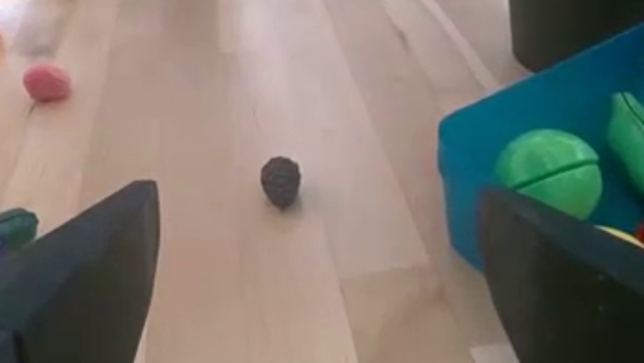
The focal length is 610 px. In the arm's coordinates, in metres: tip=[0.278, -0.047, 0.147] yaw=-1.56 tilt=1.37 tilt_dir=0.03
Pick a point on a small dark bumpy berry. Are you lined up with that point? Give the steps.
Small dark bumpy berry: at (280, 174)
Where the gripper would land if it went straight down: below the image
Error right in the image ≈ -0.012 m
Error up in the image ≈ 0.191 m
Image right, in the arm's axes = (cos(yaw), sin(yaw)) = (cos(-1.56), sin(-1.56)) = (0.011, -1.000)
Image up, in the arm's axes = (-sin(yaw), cos(yaw)) = (1.000, 0.011)
Move = error right · image right + error up · image up = -0.012 · (0.011, -1.000) + 0.191 · (1.000, 0.011) = (0.191, 0.014) m
Target = tip + move = (0.278, -0.047) + (0.191, 0.014) = (0.469, -0.033) m
Distance to move = √(0.191² + 0.014²) = 0.192 m
Lined up (within 0.02 m)? 0.192 ≥ 0.02, so no
